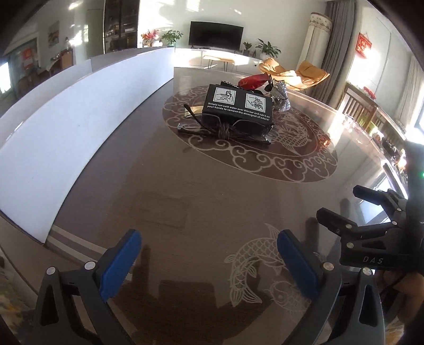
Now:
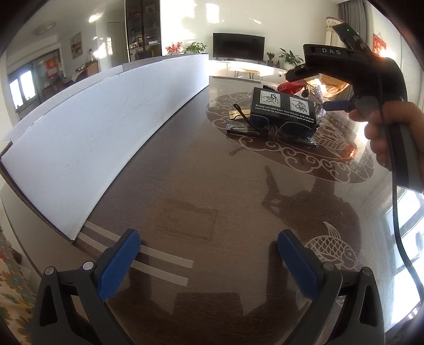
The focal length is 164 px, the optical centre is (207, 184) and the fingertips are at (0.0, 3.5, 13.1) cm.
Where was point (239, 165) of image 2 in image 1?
[182, 166]
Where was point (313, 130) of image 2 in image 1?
[268, 127]
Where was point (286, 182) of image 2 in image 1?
[228, 183]
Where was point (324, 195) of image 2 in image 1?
[270, 196]
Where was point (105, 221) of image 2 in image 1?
[68, 225]
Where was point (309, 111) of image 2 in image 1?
[266, 108]
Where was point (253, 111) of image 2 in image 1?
[204, 109]
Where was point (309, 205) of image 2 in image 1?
[251, 206]
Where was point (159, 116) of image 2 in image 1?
[117, 115]
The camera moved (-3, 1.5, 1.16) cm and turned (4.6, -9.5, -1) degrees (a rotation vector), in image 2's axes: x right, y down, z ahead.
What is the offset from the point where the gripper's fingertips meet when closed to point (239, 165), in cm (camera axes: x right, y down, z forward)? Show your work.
Same point in image 1: (182, 166)
Lens distortion: small
With the camera's turn undone = (182, 166) rotated by (-4.6, 9.5, 1) degrees = (210, 179)
Parallax in x = 210 − 239 = -29 px
Pixels from centre = 210 − 207 = 3 px
Depth = (focal length × move right − pixels from centre × move ahead) ÷ parallax = (164 × (-3) − 3 × 1.16) ÷ (-29) = (-492 − 3.48) ÷ (-29) = -495.48 ÷ (-29) = 17.1 cm
Right of the camera = (x − centre x) × depth ÷ focal length = (239 − 207) × 17.1 ÷ 164 = 3.3 cm
Down from the camera = (y − centre y) × depth ÷ focal length = (165 − 184) × 17.1 ÷ 164 = -2.0 cm
Offset = (right, down, depth) − fingertips = (3.3, -2.0, 17.1) − (0.0, 3.5, 13.1) = (3.3, -5.5, 4.0) cm
Between the fingers? no
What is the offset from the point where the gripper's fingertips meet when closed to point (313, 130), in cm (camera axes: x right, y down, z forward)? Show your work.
Same point in image 1: (268, 127)
Lens distortion: too large to triangulate
Depth by eye ≈ 18.5 cm
Right of the camera ≈ 14.9 cm
Down from the camera ≈ -7.5 cm
Offset = (right, down, depth) − fingertips = (14.9, -7.5, 18.5) − (0.0, 3.5, 13.1) = (14.9, -11.0, 5.4) cm
Between the fingers? no
